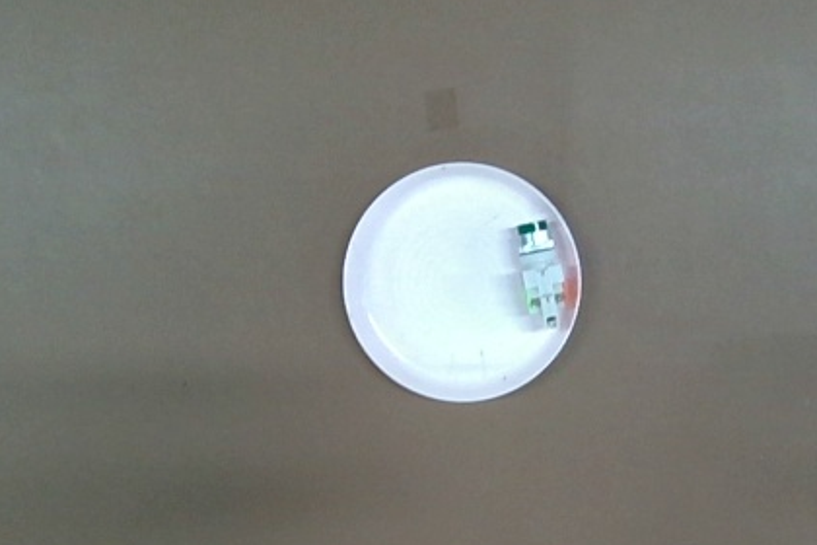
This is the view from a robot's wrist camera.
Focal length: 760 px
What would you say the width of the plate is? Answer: 18.5 cm.
